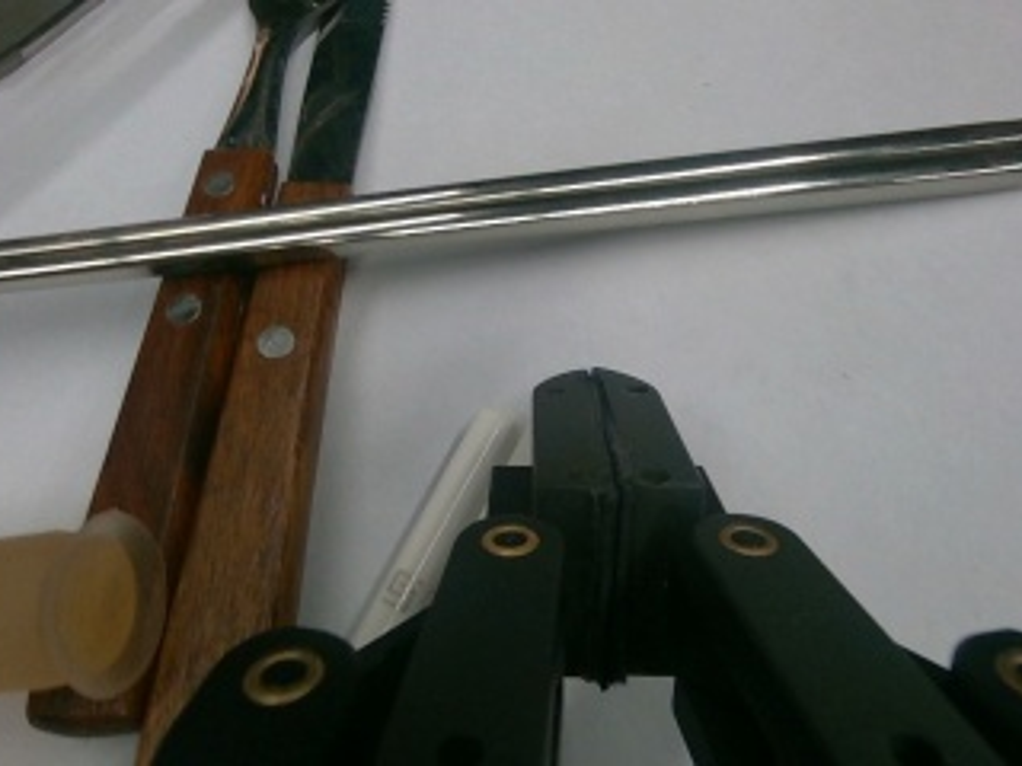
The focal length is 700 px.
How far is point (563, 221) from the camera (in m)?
0.129
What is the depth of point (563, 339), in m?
0.129
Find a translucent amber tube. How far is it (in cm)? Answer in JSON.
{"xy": [1, 604], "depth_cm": 8.0}
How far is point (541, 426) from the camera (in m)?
0.088
